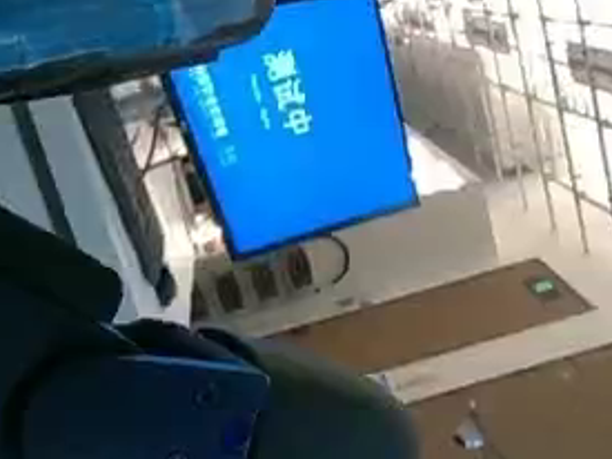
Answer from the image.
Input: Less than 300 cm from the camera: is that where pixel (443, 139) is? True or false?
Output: false
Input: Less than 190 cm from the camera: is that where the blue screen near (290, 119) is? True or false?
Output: true
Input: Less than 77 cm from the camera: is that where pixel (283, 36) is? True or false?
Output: false
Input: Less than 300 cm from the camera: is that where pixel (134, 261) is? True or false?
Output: true
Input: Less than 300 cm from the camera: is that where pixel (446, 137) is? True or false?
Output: false
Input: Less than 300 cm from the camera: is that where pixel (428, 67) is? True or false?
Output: false
